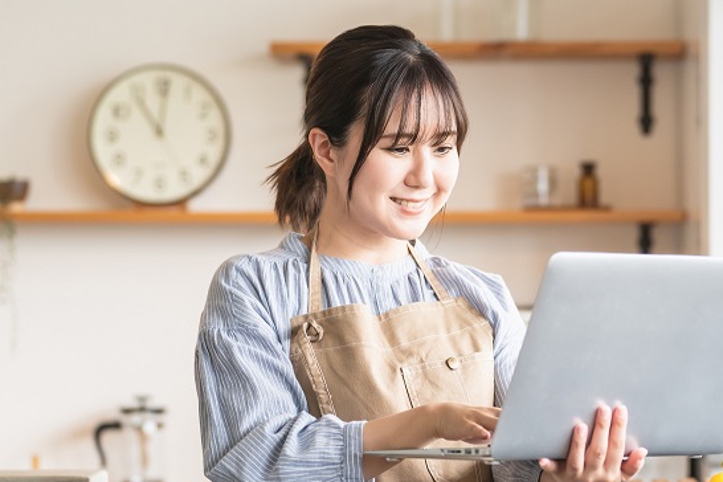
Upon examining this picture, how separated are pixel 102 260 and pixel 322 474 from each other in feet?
8.75

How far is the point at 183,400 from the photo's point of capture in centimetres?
387

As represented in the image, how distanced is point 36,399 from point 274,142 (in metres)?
1.05

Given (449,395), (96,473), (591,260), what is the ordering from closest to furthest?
(591,260) → (449,395) → (96,473)

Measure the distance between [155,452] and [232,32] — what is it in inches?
49.7

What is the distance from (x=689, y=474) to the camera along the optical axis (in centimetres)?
353

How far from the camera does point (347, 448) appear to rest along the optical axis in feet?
4.47

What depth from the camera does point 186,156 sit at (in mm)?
3835

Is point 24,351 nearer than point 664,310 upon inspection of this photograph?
No

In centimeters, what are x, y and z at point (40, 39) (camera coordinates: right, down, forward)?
(-95, -60, 393)

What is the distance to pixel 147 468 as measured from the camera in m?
3.82

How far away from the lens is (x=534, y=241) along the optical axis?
3797 millimetres

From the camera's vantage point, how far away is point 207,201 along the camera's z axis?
3.87 m

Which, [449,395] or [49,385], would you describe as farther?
[49,385]

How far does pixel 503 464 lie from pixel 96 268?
2623 mm

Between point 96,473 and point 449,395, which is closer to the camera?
point 449,395

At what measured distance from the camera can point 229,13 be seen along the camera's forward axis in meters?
3.87

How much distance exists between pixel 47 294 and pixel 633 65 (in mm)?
1869

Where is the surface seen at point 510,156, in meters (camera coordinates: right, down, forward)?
(0.44, -0.25, 3.80)

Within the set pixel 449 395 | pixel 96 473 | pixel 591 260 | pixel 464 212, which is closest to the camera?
pixel 591 260

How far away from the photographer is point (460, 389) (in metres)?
1.51

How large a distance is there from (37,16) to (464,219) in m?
1.41

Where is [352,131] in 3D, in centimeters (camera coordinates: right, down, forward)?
(-1, -13, 149)
